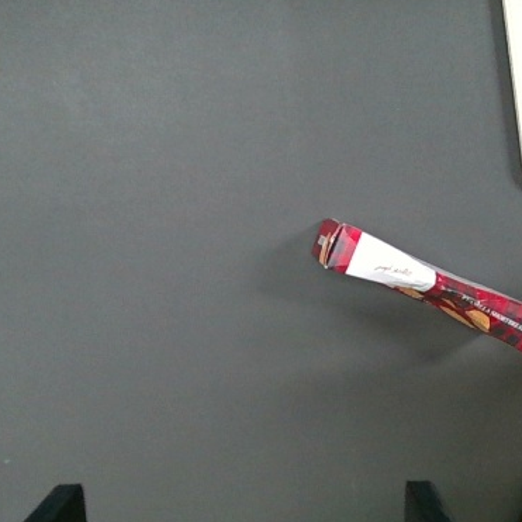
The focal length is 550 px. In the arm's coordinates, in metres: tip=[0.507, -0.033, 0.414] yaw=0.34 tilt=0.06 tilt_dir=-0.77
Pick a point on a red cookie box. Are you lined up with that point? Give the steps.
Red cookie box: pixel (431, 287)
Going straight down, the gripper lands at: (256, 277)
Gap right in the image ~ 0.153 m
Gap up in the image ~ 0.003 m
Image right, in the arm's axes = (cos(yaw), sin(yaw)) = (cos(0.34), sin(0.34)) = (0.943, 0.333)
Image up, in the arm's axes = (-sin(yaw), cos(yaw)) = (-0.333, 0.943)
Move = gap right * image right + gap up * image up = 0.153 * (0.943, 0.333) + 0.003 * (-0.333, 0.943) = (0.143, 0.054) m
New position = tip + move = (0.507, -0.033) + (0.143, 0.054) = (0.650, 0.021) m
Length of the move = sqrt(0.143**2 + 0.054**2) = 0.153 m
Lined up (within 0.02 m)? 0.153 >= 0.02, so no
